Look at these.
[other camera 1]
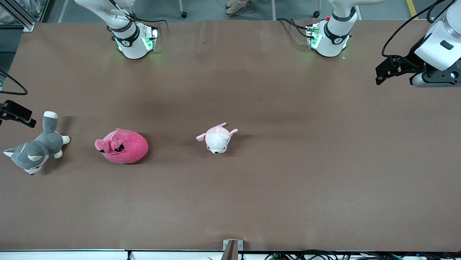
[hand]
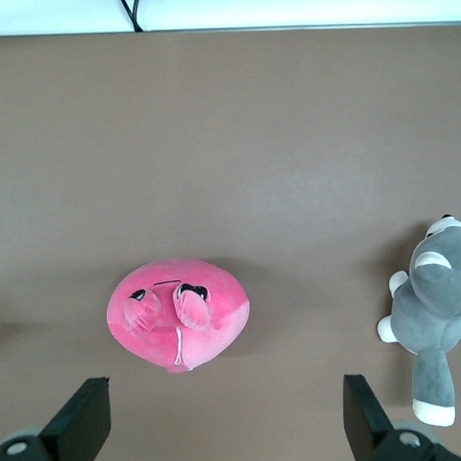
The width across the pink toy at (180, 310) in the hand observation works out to 0.162 m.
